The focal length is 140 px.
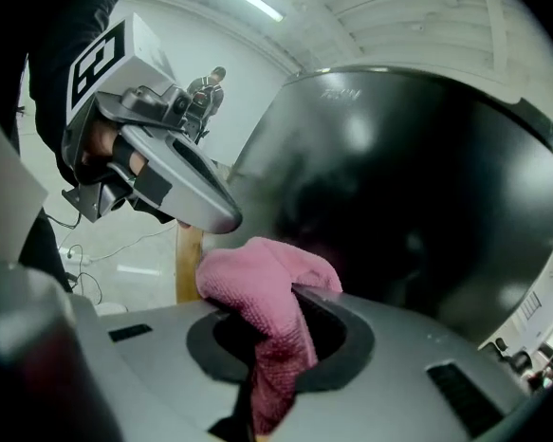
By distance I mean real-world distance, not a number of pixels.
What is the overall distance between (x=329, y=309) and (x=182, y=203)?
0.109 m

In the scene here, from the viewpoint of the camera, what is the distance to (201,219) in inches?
3.79

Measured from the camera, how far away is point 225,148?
3006 millimetres

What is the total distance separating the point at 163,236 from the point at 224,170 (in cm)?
236.3

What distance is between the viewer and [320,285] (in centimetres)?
10.4

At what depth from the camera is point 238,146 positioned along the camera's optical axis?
10.054 feet

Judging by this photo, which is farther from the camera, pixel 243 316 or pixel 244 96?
pixel 244 96

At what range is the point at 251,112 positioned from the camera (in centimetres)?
258.0

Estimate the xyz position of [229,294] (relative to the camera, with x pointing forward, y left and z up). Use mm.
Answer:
(74, 27, -41)

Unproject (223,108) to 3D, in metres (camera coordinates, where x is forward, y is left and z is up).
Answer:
(2.339, 1.091, 2.246)

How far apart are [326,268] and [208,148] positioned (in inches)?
142.35

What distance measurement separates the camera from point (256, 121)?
2.765 metres

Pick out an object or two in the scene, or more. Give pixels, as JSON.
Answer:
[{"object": "fridge", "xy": [408, 194]}]

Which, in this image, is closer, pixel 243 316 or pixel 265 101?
pixel 243 316

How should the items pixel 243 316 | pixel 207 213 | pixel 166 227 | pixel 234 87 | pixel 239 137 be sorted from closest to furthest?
1. pixel 243 316
2. pixel 207 213
3. pixel 166 227
4. pixel 234 87
5. pixel 239 137

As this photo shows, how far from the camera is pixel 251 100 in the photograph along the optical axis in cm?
238.4

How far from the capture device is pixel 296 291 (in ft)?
0.288

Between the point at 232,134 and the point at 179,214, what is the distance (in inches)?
135.92
